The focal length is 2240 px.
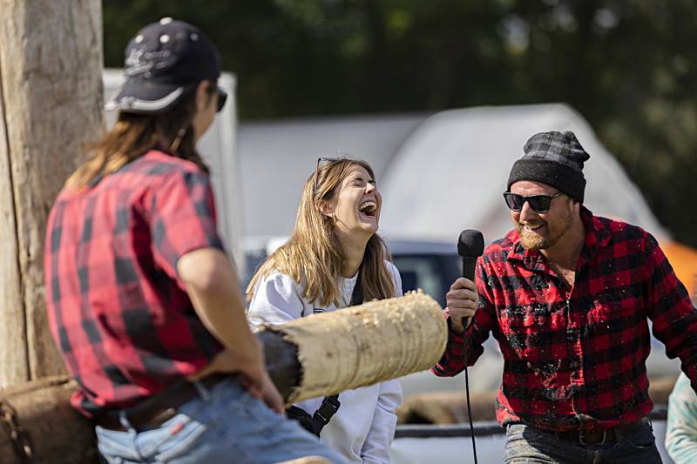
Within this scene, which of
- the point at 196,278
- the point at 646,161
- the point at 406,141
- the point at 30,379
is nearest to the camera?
the point at 196,278

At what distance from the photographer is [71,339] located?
605 cm

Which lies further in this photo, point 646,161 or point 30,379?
point 646,161

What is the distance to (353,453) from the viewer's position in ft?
28.7

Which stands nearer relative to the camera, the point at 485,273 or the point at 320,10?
the point at 485,273

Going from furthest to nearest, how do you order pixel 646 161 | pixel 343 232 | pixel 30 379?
1. pixel 646 161
2. pixel 343 232
3. pixel 30 379

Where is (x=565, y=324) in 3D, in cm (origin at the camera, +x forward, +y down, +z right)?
(866, 36, 84)

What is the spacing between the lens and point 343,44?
165 ft

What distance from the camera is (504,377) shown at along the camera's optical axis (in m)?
9.00

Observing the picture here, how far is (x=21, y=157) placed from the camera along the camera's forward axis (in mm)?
7505

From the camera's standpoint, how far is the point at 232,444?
19.5 feet

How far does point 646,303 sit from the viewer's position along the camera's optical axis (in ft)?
28.9

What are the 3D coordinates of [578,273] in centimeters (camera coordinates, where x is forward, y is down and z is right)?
(870, 16, 89)

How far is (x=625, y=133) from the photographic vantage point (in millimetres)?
45643

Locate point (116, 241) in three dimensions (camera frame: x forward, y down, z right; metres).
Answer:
(5.83, 0.02, -0.60)

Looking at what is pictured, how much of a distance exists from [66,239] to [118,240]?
0.26 meters

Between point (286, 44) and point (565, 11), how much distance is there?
241 inches

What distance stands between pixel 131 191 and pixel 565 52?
43.8 m

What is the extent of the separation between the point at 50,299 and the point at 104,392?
13.3 inches

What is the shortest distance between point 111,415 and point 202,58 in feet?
3.31

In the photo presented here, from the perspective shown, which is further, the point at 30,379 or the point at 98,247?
the point at 30,379

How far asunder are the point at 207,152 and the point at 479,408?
950 centimetres

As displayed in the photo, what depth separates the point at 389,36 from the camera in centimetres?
5081
